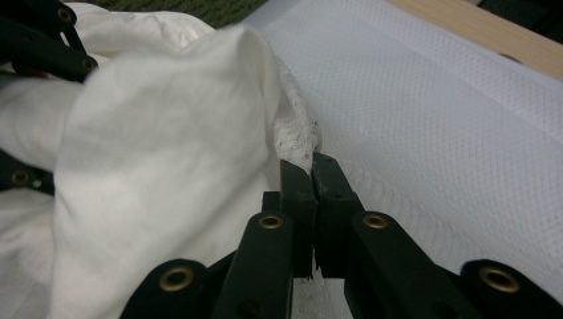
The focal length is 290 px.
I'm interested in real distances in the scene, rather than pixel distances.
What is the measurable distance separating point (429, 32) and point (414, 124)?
119 millimetres

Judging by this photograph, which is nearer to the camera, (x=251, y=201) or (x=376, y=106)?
(x=251, y=201)

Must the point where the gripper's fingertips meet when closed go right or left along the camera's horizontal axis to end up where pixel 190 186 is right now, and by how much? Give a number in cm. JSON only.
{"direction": "left", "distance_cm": 4.3}

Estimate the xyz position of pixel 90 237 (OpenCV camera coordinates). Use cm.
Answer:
(-6.5, 2.6, 9.8)

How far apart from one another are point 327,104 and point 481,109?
145 millimetres

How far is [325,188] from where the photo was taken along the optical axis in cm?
8.2

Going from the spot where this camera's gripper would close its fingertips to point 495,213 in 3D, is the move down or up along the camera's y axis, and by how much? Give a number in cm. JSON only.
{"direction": "down", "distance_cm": 3.4}

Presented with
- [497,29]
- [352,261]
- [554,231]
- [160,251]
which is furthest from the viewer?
[497,29]

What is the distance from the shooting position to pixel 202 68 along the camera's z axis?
0.111 m

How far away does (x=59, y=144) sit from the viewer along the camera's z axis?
97 mm

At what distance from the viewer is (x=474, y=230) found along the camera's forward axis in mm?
224

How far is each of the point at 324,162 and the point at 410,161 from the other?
18.3 cm

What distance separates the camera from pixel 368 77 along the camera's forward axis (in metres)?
0.294

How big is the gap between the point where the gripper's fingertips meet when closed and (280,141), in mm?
19

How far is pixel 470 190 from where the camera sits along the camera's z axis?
0.782ft

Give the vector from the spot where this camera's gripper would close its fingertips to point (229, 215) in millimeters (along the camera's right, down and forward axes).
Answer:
(-30, 15, 8)

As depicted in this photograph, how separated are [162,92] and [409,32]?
302 mm

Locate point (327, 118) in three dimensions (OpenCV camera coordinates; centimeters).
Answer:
(4.5, -3.9, 27.6)

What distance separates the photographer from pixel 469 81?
0.931 feet

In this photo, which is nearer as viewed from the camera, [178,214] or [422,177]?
[178,214]

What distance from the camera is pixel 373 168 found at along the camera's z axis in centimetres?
25.4

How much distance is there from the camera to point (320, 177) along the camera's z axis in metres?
0.090

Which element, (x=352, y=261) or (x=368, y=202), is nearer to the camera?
(x=352, y=261)

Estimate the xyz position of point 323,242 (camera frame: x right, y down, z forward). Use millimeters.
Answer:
(12, 23, 79)

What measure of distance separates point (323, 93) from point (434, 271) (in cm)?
25.1

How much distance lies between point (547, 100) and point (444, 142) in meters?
0.112

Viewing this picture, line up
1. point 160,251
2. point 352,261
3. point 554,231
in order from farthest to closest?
point 554,231 > point 160,251 > point 352,261
